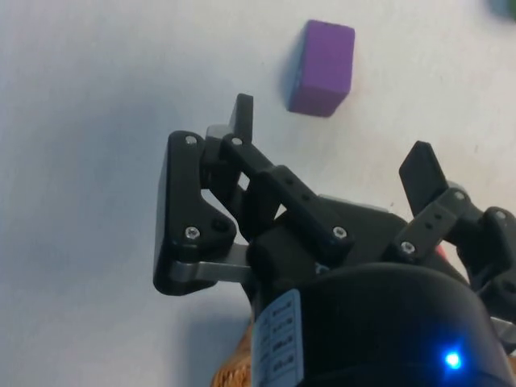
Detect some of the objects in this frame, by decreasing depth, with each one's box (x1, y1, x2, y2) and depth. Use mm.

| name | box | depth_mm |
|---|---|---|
| brown wicker object | [211, 326, 516, 387] | 365 |
| purple block | [289, 20, 356, 117] | 287 |

